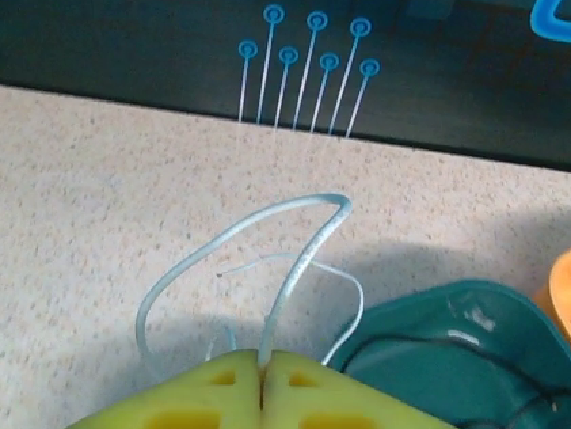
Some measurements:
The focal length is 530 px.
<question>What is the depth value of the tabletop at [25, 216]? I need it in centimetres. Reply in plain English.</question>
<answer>In this image, the depth of the tabletop at [25, 216] is roughly 43.2 cm.</answer>
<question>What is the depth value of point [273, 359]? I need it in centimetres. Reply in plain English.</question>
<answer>In this image, the depth of point [273, 359] is roughly 8.7 cm.</answer>
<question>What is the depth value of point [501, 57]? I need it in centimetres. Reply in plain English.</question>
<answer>In this image, the depth of point [501, 57] is roughly 45.6 cm.</answer>
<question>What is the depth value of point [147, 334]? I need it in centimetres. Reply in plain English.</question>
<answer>In this image, the depth of point [147, 334] is roughly 39.3 cm.</answer>
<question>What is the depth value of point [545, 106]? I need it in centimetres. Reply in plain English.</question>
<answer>In this image, the depth of point [545, 106] is roughly 49.5 cm.</answer>
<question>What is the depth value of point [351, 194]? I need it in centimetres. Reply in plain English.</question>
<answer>In this image, the depth of point [351, 194] is roughly 49.6 cm.</answer>
